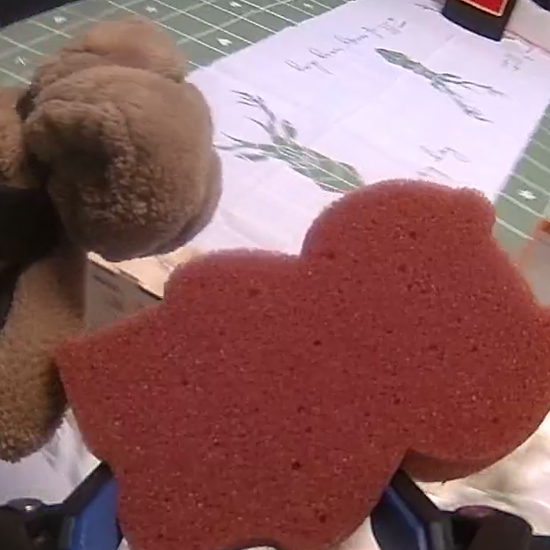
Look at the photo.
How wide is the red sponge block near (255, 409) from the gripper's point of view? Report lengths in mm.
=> 58
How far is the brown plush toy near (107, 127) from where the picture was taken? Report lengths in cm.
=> 14.3
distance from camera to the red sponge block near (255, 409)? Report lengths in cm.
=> 13.2
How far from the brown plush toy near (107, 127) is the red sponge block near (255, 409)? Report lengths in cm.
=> 7.0
